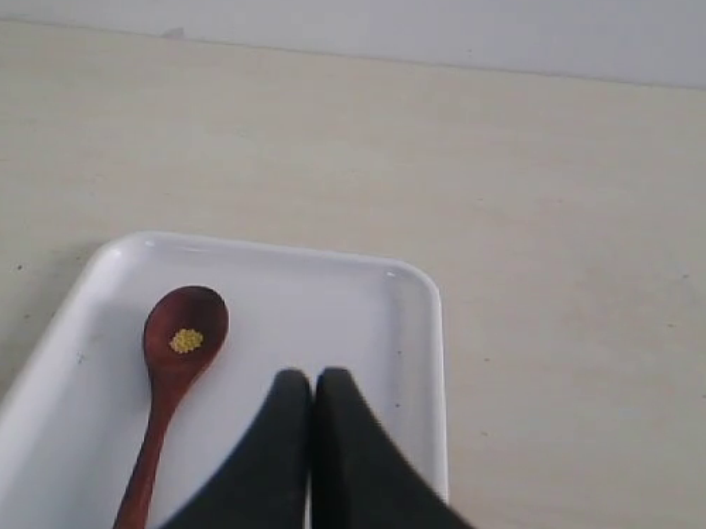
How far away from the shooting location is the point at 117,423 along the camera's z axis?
0.320 meters

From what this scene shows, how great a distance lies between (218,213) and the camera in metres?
0.453

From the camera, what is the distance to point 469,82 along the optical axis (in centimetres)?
64.4

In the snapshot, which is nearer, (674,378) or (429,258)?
(674,378)

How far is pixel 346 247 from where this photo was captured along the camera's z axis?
1.436 ft

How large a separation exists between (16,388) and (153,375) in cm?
6.1

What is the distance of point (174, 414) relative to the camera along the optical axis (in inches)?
12.85

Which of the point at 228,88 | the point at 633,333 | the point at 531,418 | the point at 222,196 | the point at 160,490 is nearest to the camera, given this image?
the point at 160,490

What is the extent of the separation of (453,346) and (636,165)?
0.861 ft

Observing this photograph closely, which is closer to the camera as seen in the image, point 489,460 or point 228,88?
point 489,460

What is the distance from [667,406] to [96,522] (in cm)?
27.2

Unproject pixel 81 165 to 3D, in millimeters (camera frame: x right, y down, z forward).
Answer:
(-193, -70, 485)

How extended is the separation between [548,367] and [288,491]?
0.315 metres

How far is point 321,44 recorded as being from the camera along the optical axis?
662 millimetres

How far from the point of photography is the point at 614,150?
561mm

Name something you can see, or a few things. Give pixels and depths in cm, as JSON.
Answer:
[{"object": "tray", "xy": [396, 347], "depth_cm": 37.3}]

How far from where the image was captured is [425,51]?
2.175 feet

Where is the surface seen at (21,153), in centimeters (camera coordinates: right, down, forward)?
(-23.9, -8.0, 49.2)
